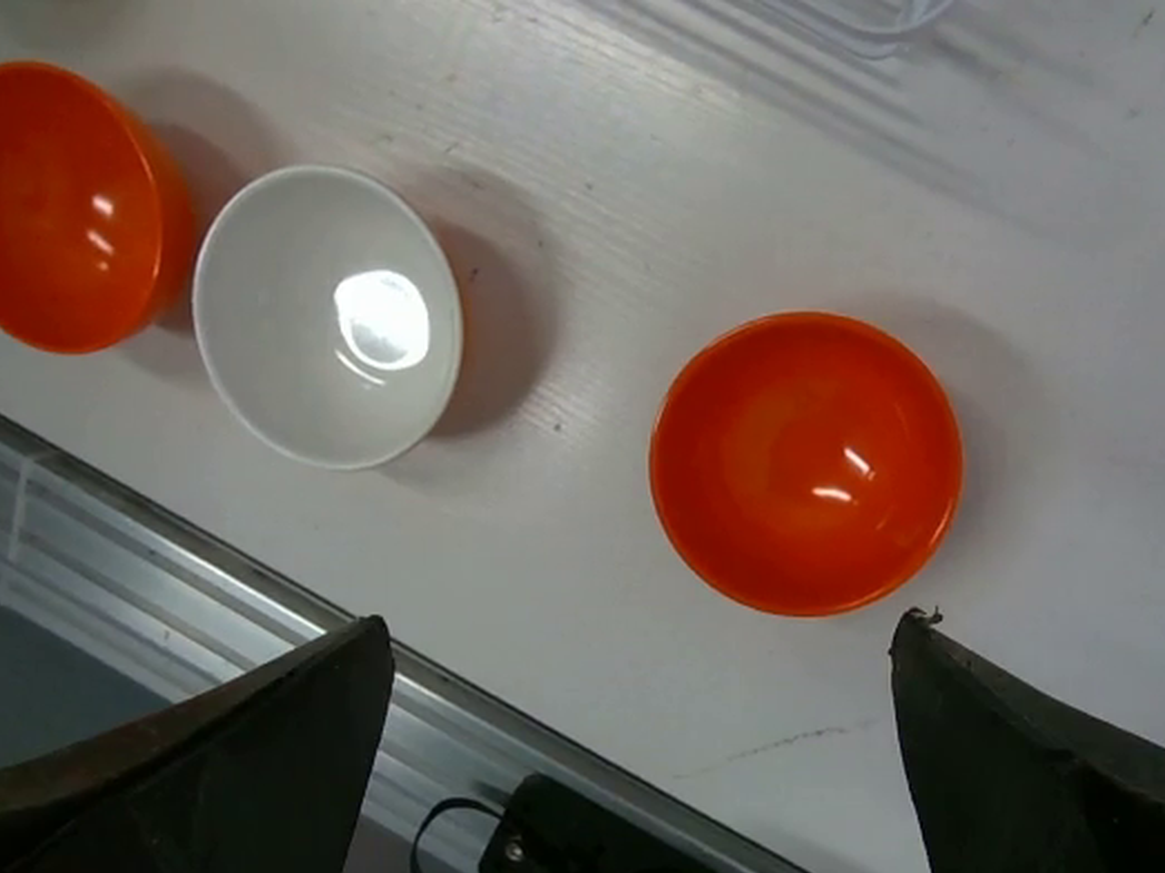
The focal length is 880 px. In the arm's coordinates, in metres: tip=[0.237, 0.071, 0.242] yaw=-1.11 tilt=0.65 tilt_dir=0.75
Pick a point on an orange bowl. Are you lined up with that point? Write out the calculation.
Orange bowl: at (807, 446)
Going straight down, the gripper lands at: (776, 444)
Gap right in the picture: about 0.012 m
Gap up in the picture: about 0.000 m
Picture right, in the arm's axes = (cos(yaw), sin(yaw)) = (cos(-1.11), sin(-1.11)) = (0.445, -0.896)
Picture up, in the arm's axes = (-sin(yaw), cos(yaw)) = (0.896, 0.445)
Move = gap right * picture right + gap up * picture up = 0.012 * (0.445, -0.896) + 0.000 * (0.896, 0.445) = (0.005, -0.011) m
Goal = tip + move = (0.237, 0.071) + (0.005, -0.011) = (0.242, 0.060) m
Length of the move = sqrt(0.005^2 + (-0.011)^2) = 0.012 m
Lined up (within 0.02 m)? 0.012 < 0.02, so yes
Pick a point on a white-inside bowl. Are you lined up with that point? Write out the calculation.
White-inside bowl: at (326, 290)
Going straight down, the gripper lands at: (776, 444)
Gap right in the picture: about -0.201 m
Gap up in the picture: about 0.062 m
Picture right, in the arm's axes = (cos(yaw), sin(yaw)) = (cos(-1.11), sin(-1.11)) = (0.445, -0.896)
Picture up, in the arm's axes = (-sin(yaw), cos(yaw)) = (0.896, 0.445)
Move = gap right * picture right + gap up * picture up = -0.201 * (0.445, -0.896) + 0.062 * (0.896, 0.445) = (-0.034, 0.208) m
Goal = tip + move = (0.237, 0.071) + (-0.034, 0.208) = (0.203, 0.279) m
Length of the move = sqrt((-0.034)^2 + 0.208^2) = 0.211 m
Lined up (within 0.02 m)? 0.211 >= 0.02, so no
